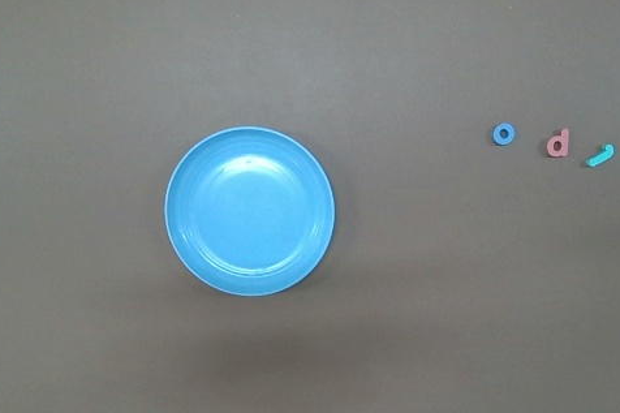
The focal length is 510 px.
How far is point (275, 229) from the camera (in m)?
0.605
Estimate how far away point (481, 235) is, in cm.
61.6
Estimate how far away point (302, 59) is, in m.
0.576
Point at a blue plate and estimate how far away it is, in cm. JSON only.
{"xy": [248, 194], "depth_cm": 59.8}
